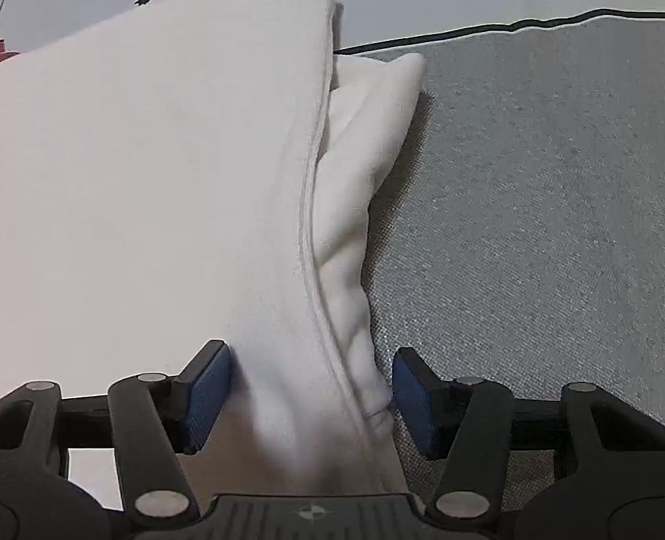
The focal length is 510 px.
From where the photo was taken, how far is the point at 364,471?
142mm

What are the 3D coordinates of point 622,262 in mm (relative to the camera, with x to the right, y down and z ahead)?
(116, -2, 182)

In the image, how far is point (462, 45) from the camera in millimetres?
225

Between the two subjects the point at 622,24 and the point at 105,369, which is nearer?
the point at 105,369

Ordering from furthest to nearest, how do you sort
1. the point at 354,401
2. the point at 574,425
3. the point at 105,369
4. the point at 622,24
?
the point at 622,24 → the point at 105,369 → the point at 354,401 → the point at 574,425

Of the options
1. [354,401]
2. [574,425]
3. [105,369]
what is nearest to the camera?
[574,425]

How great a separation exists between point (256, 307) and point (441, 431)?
8.7 cm

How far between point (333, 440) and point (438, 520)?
0.288 ft

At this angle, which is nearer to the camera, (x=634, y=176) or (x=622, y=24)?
(x=634, y=176)

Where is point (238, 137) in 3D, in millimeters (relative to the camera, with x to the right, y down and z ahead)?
(-36, -51, 191)

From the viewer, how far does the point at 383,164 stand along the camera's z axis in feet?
0.586

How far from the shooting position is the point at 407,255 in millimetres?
189

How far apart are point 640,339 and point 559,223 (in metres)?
0.057

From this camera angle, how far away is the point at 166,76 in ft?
0.678

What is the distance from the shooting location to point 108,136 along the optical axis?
201 millimetres

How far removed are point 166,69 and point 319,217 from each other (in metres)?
0.107

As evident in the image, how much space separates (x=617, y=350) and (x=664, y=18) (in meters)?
0.202

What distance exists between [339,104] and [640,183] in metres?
0.135

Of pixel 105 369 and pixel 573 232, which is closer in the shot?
pixel 105 369

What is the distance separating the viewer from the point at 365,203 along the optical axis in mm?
174

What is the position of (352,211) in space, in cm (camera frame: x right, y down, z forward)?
(0.7, -2.0, 17.0)

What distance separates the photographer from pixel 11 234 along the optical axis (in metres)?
0.193

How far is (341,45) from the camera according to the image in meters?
0.232
